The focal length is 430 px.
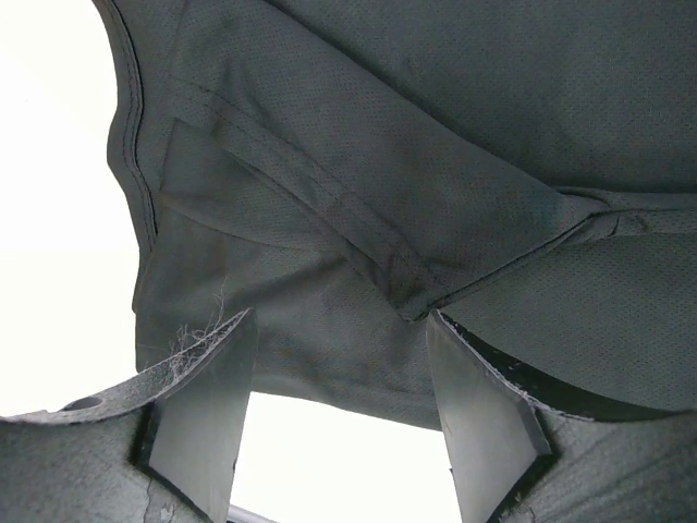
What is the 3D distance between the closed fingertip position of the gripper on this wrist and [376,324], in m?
0.044

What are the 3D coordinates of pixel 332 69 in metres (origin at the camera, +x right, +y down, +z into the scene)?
(-0.005, -0.071, 0.156)

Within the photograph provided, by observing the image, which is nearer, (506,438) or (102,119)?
(506,438)

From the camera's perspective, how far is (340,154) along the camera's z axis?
6.57 inches

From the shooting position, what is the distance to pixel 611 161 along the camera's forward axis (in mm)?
137

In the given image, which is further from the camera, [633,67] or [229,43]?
[229,43]

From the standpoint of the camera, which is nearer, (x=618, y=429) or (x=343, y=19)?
(x=618, y=429)

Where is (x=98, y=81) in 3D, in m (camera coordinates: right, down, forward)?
(-0.113, -0.082, 0.191)

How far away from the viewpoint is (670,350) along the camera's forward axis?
15.3 cm

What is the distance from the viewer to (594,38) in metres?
0.128

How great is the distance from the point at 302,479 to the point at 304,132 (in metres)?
0.192

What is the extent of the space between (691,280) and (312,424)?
0.177 metres

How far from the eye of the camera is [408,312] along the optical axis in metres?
0.177

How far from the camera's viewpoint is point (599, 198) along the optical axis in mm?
144

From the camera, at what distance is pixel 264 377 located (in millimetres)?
222

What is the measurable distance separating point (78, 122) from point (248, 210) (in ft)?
0.320

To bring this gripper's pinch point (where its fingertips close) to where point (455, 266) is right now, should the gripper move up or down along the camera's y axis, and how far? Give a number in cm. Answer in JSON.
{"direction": "up", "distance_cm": 1.9}

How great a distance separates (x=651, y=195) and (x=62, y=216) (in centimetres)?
27.0

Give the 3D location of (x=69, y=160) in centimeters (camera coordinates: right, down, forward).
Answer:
(-14.1, -5.2, 21.4)

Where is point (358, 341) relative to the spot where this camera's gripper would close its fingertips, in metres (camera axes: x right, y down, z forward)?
(0.008, 0.016, 0.047)

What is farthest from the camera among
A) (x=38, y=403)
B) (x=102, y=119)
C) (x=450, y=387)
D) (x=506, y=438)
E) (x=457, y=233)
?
(x=38, y=403)

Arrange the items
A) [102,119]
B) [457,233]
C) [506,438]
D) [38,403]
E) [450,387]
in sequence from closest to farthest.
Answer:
[506,438] → [450,387] → [457,233] → [102,119] → [38,403]

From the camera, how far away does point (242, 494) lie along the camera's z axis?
267 mm

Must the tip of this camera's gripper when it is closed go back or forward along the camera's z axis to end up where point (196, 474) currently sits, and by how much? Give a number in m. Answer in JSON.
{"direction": "back", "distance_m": 0.060}

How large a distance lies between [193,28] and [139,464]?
16.4 cm

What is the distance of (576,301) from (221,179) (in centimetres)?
15.3

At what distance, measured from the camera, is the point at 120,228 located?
219 mm
